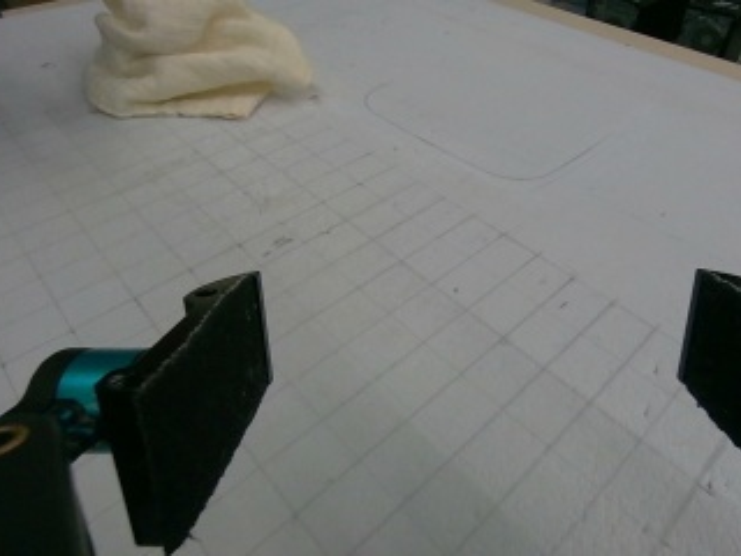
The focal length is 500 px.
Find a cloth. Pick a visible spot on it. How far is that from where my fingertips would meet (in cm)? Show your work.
Where the fingertips would meet: pixel (460, 316), depth ≈ 11.2 cm
Cloth: pixel (191, 54), depth ≈ 30.7 cm
Ahead = object depth - fingertip depth = 30.7 - 11.2 = 19.5 cm
Right of the fingertips ≈ -14.9 cm
Down from the fingertips ≈ -14.6 cm
Total distance = sqrt(ahead^2 + right^2 + down^2) = sqrt(19.5^2 + (-14.9)^2 + (-14.6)^2) = 28.6 cm
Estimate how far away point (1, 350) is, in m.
0.19
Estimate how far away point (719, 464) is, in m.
0.16
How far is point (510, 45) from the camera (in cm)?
39.9
